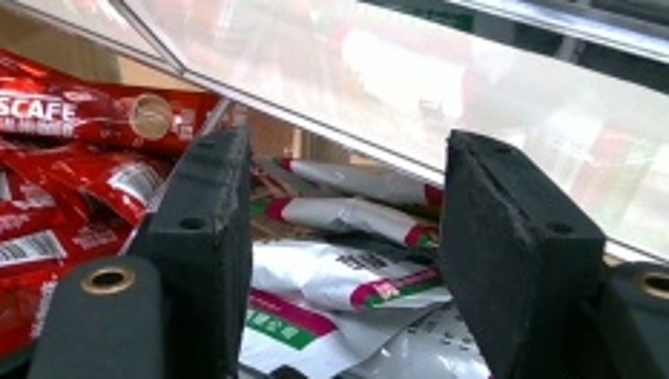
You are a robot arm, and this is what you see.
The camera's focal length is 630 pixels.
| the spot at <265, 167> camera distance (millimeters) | 199 |
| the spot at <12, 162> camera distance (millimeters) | 173 |
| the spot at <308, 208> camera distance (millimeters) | 180 |
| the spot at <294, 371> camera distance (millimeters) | 139 |
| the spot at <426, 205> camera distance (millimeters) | 174 |
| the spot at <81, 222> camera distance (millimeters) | 173 |
